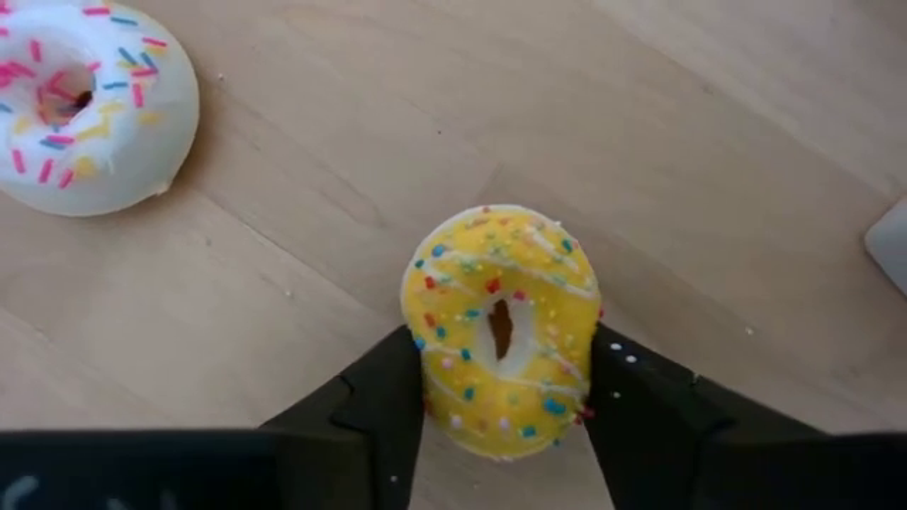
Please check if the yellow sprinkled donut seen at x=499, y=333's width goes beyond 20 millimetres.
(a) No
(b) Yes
(b)
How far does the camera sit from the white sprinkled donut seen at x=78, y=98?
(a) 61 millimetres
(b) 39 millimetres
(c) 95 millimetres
(c)
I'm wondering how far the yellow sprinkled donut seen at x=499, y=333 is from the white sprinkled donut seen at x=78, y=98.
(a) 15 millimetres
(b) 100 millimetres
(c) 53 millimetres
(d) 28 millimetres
(b)
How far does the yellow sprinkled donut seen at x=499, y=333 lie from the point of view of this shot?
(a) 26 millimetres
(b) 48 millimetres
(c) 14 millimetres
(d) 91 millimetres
(d)
